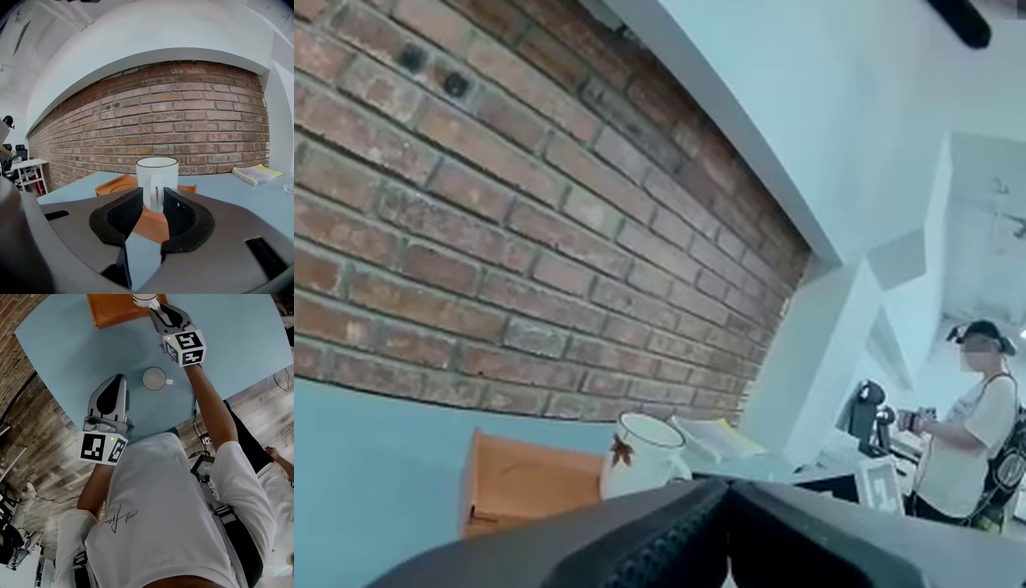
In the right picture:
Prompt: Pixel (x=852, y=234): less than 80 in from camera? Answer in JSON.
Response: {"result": true}

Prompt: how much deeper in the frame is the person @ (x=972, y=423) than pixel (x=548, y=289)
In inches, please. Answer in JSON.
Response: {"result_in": 11.1}

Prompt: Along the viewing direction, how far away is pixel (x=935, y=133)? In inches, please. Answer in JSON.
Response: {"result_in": 35.3}

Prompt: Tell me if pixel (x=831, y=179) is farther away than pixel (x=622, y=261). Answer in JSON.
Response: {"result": true}

